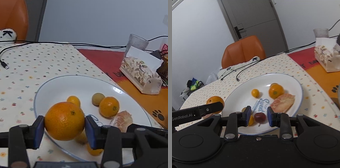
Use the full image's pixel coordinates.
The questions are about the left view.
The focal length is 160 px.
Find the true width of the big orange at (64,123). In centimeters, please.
approximately 3.8 cm
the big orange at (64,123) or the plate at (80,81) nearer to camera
the big orange
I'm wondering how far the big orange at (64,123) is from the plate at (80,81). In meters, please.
approximately 0.195 m
